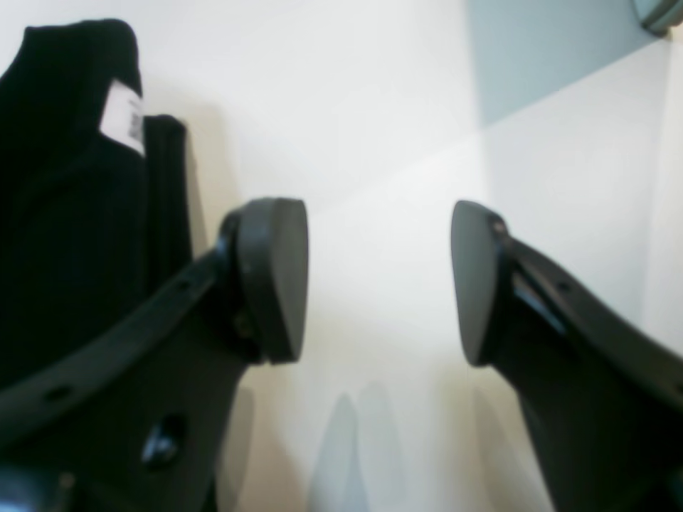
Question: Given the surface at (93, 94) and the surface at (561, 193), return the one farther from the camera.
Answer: The surface at (561, 193) is farther.

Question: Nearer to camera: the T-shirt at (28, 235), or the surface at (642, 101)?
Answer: The T-shirt at (28, 235) is closer to the camera.

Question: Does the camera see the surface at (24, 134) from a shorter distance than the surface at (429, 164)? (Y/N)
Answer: Y

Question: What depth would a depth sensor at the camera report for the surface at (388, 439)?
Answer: Close to 18.0 centimetres.

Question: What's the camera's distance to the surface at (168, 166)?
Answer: Roughly 19.7 centimetres from the viewpoint.

